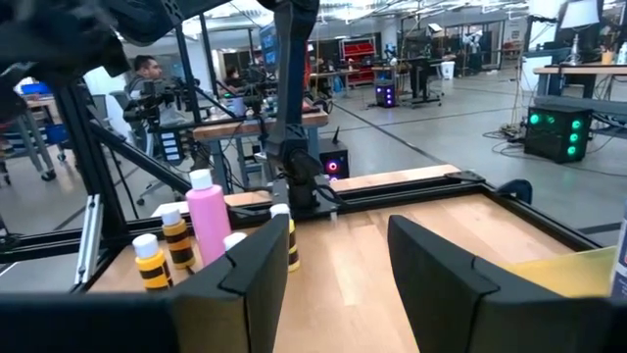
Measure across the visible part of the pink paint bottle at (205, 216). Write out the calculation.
Real size ≈ 4.7 cm
Opposite edges: (192, 220), (226, 211)
Size in pixels = √((226 − 192)² + (220 − 211)²) = 35 px
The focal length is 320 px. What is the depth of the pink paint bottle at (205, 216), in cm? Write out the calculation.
Distance from the camera = focal length × real size / size in pixels = 320 × 4.7 / 35 = 43.0 cm
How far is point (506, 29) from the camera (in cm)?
512.2
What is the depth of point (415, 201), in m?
0.64
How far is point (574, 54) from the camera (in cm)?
291.5
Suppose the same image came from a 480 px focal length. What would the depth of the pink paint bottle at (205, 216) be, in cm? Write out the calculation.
Distance from the camera = focal length × real size / size in pixels = 480 × 4.7 / 35 = 64.5 cm
